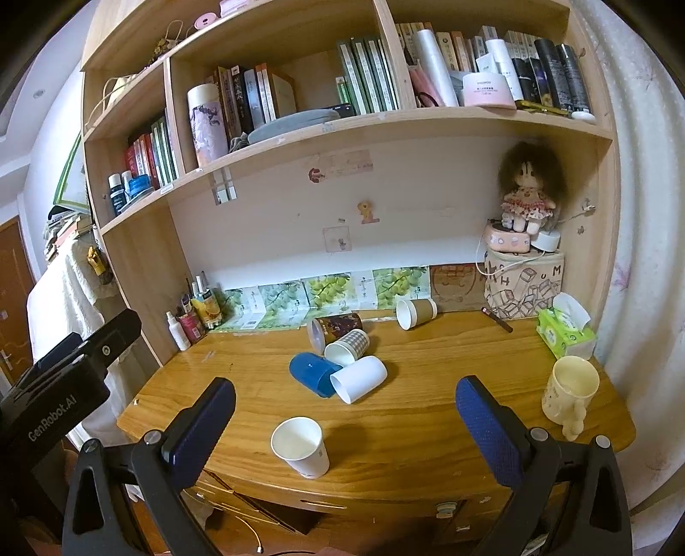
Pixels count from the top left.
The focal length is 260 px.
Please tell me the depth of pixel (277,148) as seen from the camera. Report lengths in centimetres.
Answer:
34 cm
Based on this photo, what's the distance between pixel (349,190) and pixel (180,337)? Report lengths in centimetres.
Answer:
67 cm
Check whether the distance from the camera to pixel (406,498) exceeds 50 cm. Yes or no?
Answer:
no
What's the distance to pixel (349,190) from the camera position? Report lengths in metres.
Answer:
0.63 m
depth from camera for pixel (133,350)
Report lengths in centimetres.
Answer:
62 cm
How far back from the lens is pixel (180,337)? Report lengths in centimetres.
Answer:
71 cm
